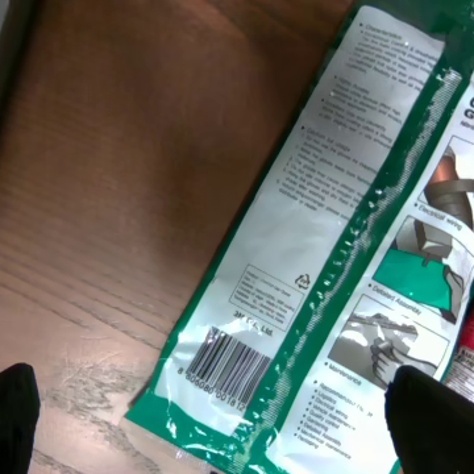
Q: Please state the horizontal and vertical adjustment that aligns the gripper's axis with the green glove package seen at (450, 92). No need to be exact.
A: 128 mm right, 45 mm up.
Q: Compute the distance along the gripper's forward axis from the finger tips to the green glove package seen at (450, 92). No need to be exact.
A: 163 mm.
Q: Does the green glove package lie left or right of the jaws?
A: Right.
